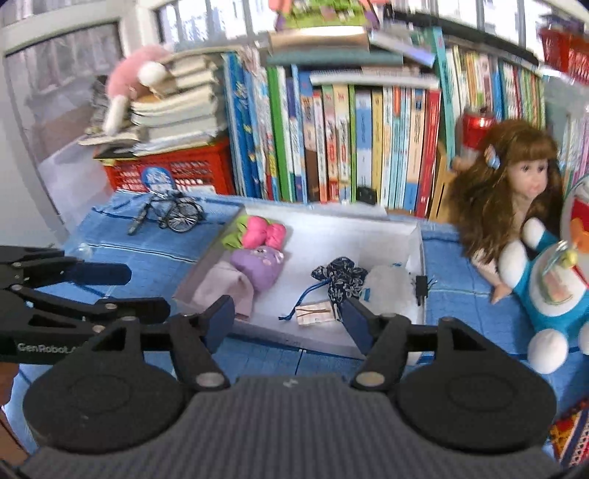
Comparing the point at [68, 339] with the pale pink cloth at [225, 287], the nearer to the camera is the point at [68, 339].
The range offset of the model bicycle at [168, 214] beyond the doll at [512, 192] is 21.7 cm.
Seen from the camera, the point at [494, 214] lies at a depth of 29.9 cm.
